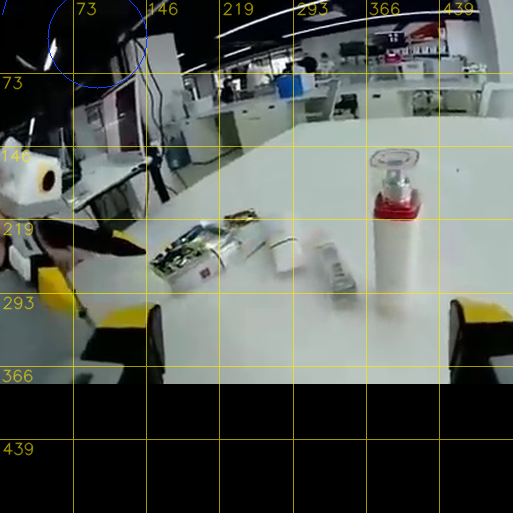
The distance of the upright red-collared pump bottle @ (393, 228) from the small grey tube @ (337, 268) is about 11 cm.
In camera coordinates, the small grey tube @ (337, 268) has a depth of 29 cm.
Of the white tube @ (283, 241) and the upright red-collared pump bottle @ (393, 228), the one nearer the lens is the upright red-collared pump bottle.
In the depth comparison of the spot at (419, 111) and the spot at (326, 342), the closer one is the spot at (326, 342).
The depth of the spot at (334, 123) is 114 cm.
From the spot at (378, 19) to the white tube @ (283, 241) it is 606 cm.
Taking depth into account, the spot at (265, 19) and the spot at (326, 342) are 586 cm apart.
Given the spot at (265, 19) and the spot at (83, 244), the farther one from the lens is the spot at (265, 19).
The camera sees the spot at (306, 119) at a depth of 297 cm.
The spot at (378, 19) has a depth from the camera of 440 cm.
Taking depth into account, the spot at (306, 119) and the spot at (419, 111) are 232 cm apart.
